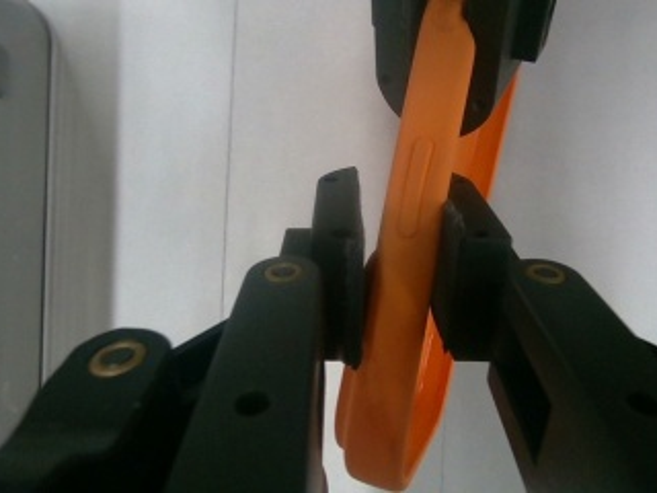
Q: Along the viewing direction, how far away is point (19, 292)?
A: Approximately 0.186 metres.
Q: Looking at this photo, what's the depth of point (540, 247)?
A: 0.178 metres.
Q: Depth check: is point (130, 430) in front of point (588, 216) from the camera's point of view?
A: Yes
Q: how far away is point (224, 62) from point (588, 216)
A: Straight line: 0.163 metres.
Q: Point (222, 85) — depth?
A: About 0.185 metres from the camera.
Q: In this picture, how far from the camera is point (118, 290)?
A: Depth: 0.186 metres.
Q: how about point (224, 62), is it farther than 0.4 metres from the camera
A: No
